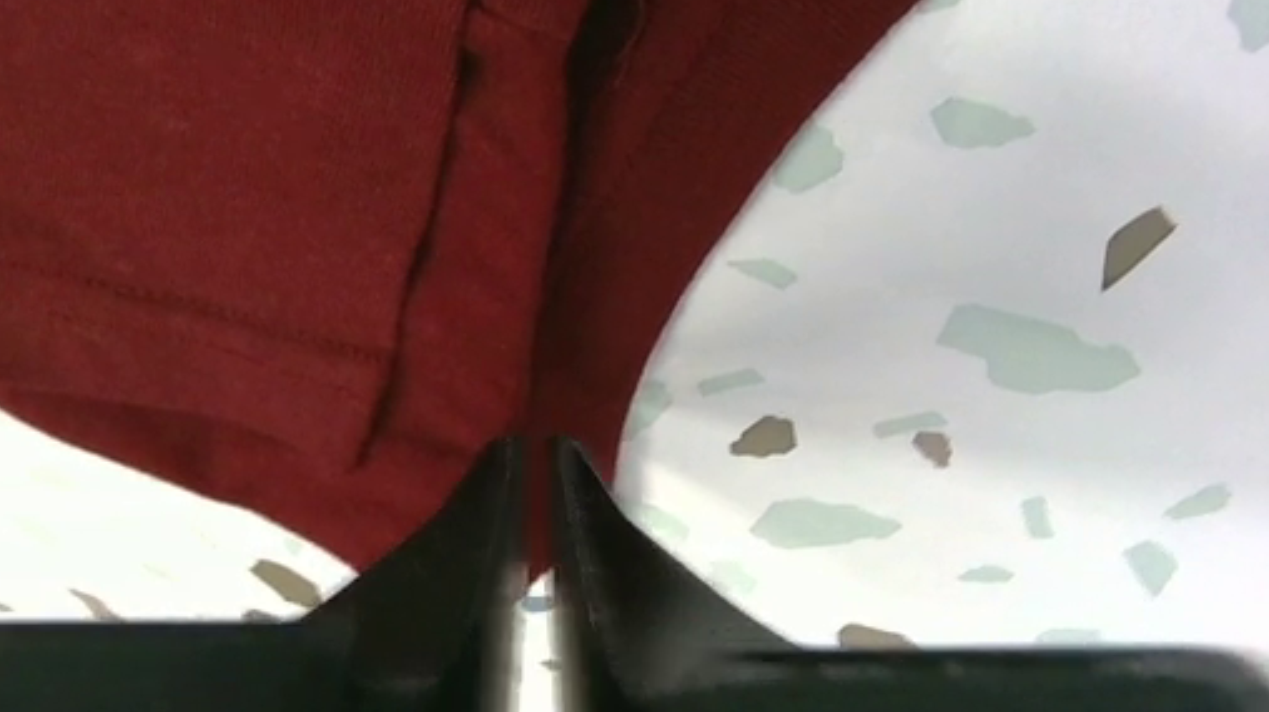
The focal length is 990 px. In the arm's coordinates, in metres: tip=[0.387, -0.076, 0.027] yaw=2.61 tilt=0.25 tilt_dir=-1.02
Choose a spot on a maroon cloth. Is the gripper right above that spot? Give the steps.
Maroon cloth: at (274, 101)
Going straight down, the gripper lands at: (546, 407)
Gap right in the picture ≈ -0.035 m
Gap up in the picture ≈ 0.051 m
Picture right, in the arm's axes = (cos(yaw), sin(yaw)) = (cos(2.61), sin(2.61)) = (-0.862, 0.507)
Picture up, in the arm's axes = (-sin(yaw), cos(yaw)) = (-0.507, -0.862)
Move = gap right × picture right + gap up × picture up = -0.035 × (-0.862, 0.507) + 0.051 × (-0.507, -0.862) = (0.004, -0.062) m
Target = tip + move = (0.387, -0.076) + (0.004, -0.062) = (0.391, -0.138) m
Length of the move = √(0.004² + (-0.062)²) = 0.062 m
Lined up (within 0.02 m)? 0.062 ≥ 0.02, so no
